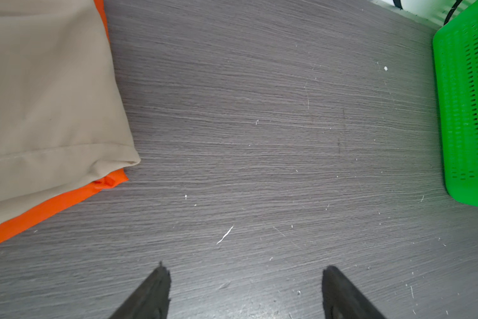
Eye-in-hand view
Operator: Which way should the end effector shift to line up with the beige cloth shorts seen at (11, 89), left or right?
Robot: Left
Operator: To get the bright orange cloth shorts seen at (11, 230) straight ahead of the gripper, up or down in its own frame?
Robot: Down
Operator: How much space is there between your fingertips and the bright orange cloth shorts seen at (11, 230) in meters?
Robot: 0.177 m
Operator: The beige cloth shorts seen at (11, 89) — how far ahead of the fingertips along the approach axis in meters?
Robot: 0.072 m
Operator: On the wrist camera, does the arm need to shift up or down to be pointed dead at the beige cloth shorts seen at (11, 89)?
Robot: Up
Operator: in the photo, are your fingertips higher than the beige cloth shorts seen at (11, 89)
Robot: No
